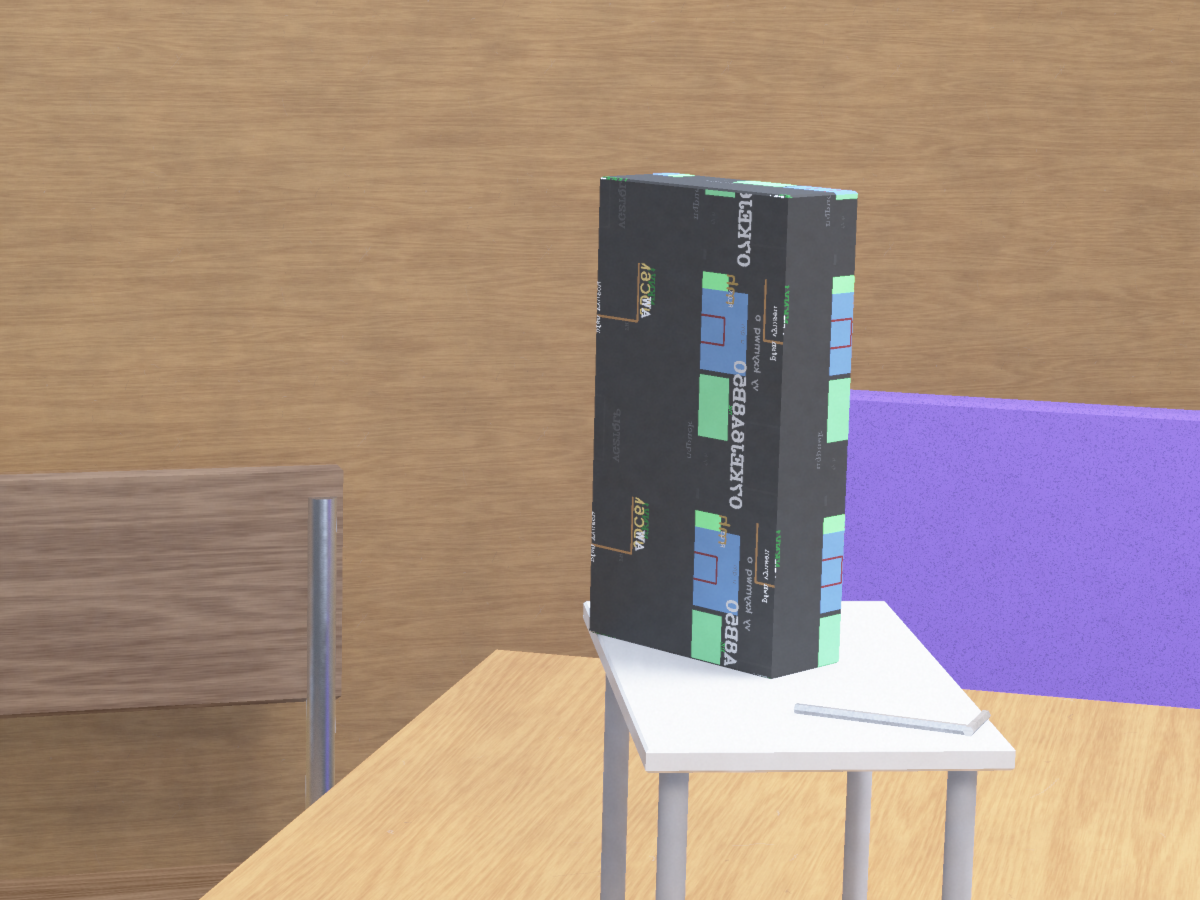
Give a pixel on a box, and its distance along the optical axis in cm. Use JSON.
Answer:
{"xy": [722, 418], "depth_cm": 99.4}

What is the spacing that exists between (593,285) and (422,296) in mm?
186

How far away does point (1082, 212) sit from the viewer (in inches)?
122.37

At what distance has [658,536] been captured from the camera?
1023 millimetres

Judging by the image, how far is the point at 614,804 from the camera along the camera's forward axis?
109.5cm

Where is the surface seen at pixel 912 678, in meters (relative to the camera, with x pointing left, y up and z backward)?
(-0.112, -0.082, -0.998)

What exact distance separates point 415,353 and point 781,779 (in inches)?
62.39

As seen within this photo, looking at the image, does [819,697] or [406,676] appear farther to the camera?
[406,676]

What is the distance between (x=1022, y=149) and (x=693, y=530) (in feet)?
7.015

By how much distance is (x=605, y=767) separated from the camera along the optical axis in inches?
43.10

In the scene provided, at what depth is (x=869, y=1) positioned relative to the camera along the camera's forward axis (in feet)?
9.814

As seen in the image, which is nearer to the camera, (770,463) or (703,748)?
(703,748)

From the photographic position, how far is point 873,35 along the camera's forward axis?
9.840ft

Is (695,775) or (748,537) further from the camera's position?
(695,775)

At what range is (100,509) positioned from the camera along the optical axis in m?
2.587

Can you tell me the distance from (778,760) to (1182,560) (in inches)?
56.68

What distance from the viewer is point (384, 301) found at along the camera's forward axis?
289.3 cm

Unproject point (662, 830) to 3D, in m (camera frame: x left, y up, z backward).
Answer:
(-0.021, -0.126, -0.925)
